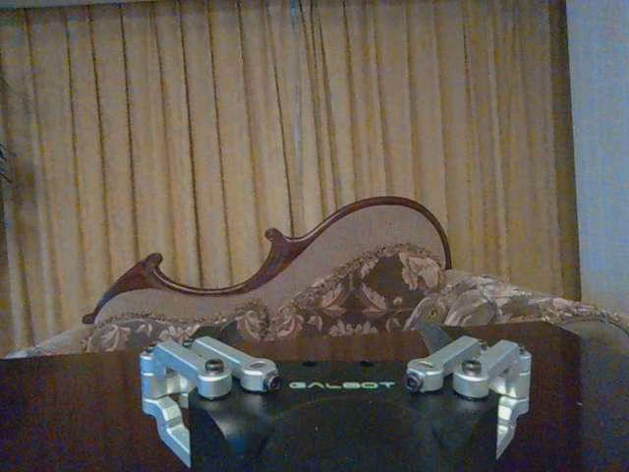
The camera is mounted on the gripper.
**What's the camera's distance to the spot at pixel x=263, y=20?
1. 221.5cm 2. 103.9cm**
1

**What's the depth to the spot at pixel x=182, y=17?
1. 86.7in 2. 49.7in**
1

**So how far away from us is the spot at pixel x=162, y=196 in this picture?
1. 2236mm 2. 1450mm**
1

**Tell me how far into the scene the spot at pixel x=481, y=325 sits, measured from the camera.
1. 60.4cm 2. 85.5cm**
1

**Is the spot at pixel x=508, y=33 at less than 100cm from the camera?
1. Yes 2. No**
2

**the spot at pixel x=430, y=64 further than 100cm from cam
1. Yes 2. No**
1

